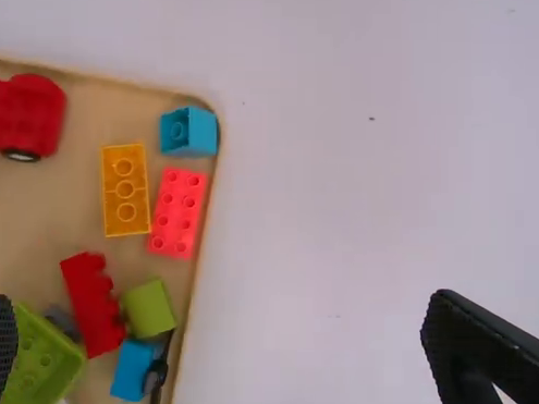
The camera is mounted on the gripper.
If the robot shifts sideways to the camera's right, does it go away from or toward the red-pink brick located at (x=178, y=213)?
Answer:
away from
If every pixel's y were replaced by height minus y, which side would the red-pink brick located at (x=178, y=213) land on, right or left?
Answer:
left
Would cropping away the right half of this picture keep the orange-yellow brick located at (x=124, y=190) in view?
Answer:
yes
